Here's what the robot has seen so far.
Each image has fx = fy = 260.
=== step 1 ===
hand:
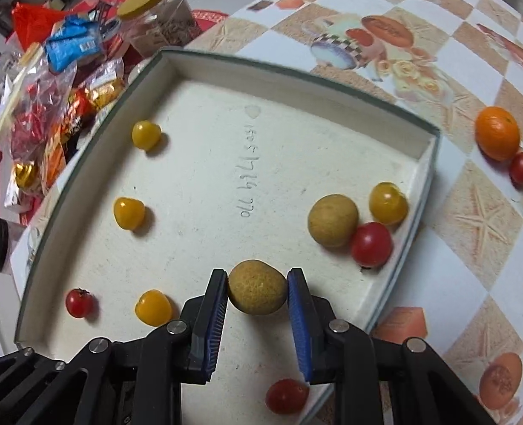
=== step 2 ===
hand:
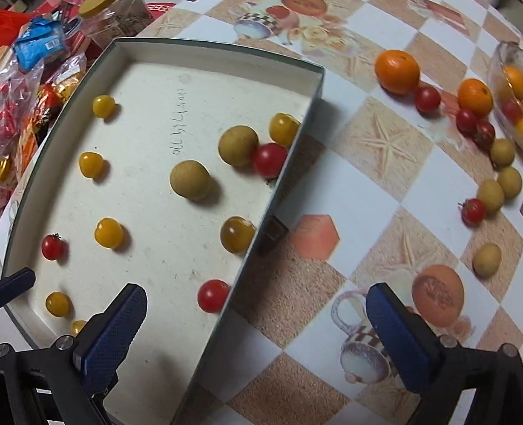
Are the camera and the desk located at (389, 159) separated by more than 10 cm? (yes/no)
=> yes
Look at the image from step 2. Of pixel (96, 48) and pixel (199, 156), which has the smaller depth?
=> pixel (199, 156)
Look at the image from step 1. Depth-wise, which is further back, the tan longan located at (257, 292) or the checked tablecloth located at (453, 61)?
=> checked tablecloth
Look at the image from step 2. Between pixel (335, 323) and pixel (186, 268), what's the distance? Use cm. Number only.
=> 10.6
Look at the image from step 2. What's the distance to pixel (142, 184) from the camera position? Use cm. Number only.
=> 18.4
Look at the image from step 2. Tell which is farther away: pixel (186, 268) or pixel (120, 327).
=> pixel (186, 268)
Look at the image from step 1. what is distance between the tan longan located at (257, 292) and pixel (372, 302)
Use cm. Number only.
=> 5.6
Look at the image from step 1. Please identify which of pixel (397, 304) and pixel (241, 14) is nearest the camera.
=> pixel (397, 304)
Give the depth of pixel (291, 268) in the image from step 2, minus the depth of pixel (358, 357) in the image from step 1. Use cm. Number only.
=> 10.5
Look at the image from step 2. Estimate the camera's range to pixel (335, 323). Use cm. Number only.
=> 15.6
